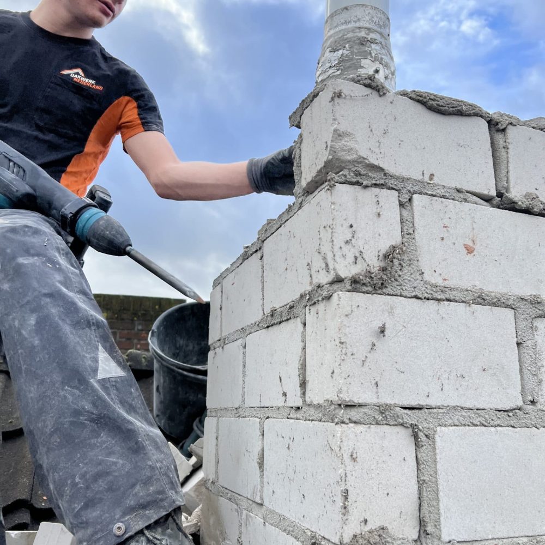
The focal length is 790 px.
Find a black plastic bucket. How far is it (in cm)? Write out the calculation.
Position in the image: (180, 367)
Edge pixels: (176, 437), (185, 304)
Span in pixels = sqrt((185 - 176)^2 + (437 - 304)^2) = 133 px
Physical span: about 27.5 cm
Depth = focal length * physical span / span in pixels = 790 * 27.5 / 133 = 163.3 cm
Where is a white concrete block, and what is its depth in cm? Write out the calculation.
Position in the image: (410, 353)
Edge pixels: (307, 345), (518, 363)
Span in pixels = sqrt((518 - 307)^2 + (363 - 345)^2) = 212 px
Physical span: about 20.3 cm
Depth = focal length * physical span / span in pixels = 790 * 20.3 / 212 = 75.6 cm
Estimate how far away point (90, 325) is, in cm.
80.1
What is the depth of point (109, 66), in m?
1.089
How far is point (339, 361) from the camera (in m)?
0.732
